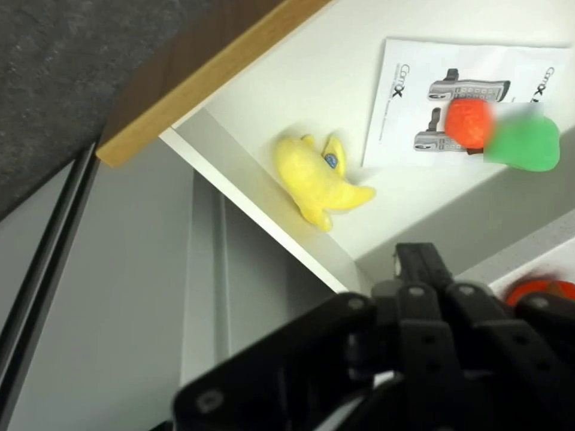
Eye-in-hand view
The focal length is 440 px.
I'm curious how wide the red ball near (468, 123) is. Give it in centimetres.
5.4

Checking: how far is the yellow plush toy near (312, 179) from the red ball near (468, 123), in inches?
7.2

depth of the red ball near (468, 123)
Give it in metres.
0.486

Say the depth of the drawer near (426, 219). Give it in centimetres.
59.8

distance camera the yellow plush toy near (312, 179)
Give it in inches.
18.8

